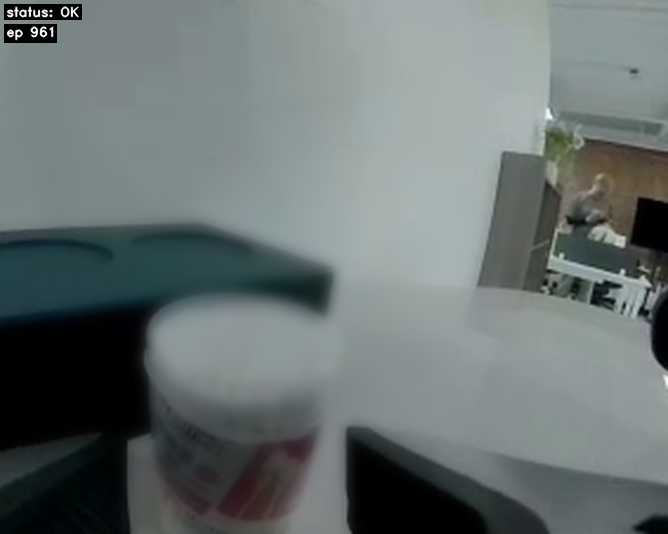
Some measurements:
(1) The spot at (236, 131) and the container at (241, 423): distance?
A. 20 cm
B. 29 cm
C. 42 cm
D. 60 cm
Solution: B
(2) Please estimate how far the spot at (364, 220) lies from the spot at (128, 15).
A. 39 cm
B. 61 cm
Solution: A
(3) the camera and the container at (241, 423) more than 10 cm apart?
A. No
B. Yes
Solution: A
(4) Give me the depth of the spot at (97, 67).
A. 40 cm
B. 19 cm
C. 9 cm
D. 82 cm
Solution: B
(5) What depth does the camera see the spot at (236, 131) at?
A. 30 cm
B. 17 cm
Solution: A
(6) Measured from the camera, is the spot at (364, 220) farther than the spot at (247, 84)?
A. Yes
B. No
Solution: A
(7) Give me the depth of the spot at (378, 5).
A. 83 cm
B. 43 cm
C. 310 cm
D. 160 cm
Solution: B
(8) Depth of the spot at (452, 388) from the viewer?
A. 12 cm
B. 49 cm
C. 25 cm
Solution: C
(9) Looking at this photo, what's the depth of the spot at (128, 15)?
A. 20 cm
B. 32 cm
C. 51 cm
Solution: A
